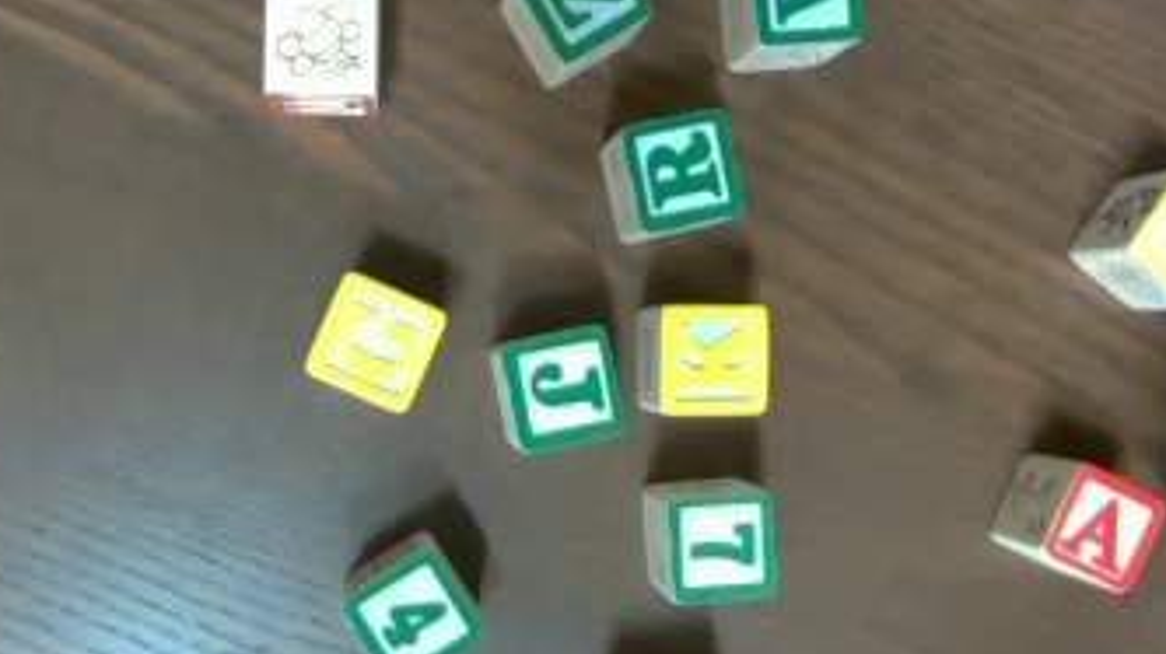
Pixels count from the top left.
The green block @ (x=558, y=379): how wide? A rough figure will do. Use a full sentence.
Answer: To fit around the green block @ (x=558, y=379), the fingers should spread 3 cm.
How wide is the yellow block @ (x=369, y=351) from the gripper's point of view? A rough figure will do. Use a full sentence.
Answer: In reality, the yellow block @ (x=369, y=351) is 3 cm wide.
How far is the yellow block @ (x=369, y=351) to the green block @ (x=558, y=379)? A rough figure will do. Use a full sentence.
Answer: The straight-line distance between the yellow block @ (x=369, y=351) and the green block @ (x=558, y=379) is 5 cm.
